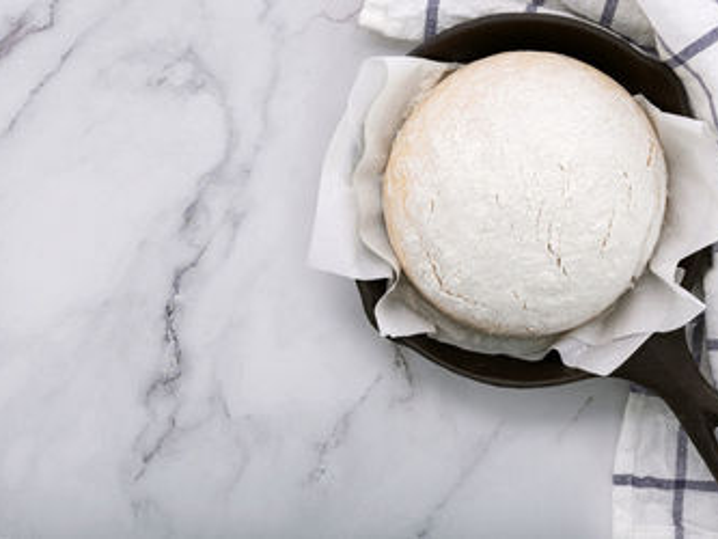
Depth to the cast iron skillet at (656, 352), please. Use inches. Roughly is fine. Around 55 in
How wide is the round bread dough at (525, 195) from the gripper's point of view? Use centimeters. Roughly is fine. Around 19 cm
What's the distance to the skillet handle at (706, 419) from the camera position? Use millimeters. Around 1402 mm
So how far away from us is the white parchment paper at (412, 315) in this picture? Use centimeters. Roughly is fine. Around 140 cm
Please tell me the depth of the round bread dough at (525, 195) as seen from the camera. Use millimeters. Around 1309 mm
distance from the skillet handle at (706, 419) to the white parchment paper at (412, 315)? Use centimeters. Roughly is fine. Around 22 cm
